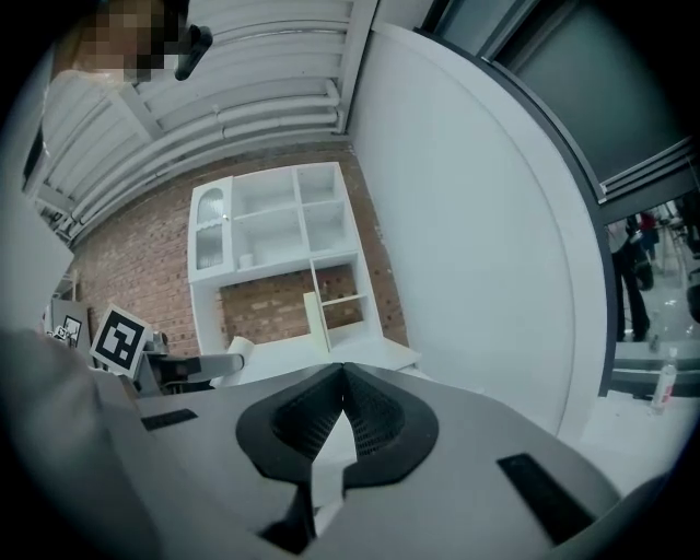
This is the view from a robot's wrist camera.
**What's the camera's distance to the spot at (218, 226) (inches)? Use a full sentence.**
The depth of the spot at (218, 226) is 29.3 inches.

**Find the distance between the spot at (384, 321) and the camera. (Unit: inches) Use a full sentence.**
In camera coordinates, the spot at (384, 321) has a depth of 45.2 inches.

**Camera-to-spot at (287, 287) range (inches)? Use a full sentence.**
The spot at (287, 287) is at a depth of 41.8 inches.

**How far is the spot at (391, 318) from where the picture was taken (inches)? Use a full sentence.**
The spot at (391, 318) appears at a camera distance of 45.6 inches.

